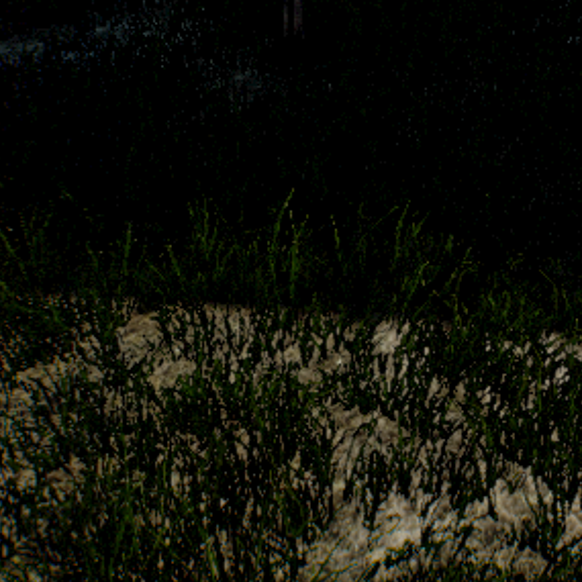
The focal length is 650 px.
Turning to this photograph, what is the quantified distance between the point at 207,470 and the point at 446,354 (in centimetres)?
141

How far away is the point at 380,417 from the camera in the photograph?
398 centimetres

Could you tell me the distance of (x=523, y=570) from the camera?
3.31 meters

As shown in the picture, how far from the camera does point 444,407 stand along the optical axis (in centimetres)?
381

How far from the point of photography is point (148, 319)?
15.3 feet

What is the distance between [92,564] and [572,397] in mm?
2406

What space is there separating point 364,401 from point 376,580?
0.89 meters

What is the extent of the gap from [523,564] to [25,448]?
2.60 metres

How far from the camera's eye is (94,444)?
3628 millimetres

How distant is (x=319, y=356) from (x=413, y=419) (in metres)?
0.99

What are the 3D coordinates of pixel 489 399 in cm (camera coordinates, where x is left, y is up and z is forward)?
(-122, -64, 400)

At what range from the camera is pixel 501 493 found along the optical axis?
359 cm

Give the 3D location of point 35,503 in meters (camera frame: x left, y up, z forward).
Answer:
(1.12, -0.93, 3.66)

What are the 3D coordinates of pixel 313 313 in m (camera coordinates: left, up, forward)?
(-0.19, -0.13, 4.60)

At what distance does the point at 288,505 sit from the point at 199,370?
897mm

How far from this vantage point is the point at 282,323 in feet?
13.6

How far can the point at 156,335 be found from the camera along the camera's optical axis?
4.55m

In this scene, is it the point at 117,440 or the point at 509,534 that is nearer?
the point at 509,534

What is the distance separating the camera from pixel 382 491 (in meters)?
3.32
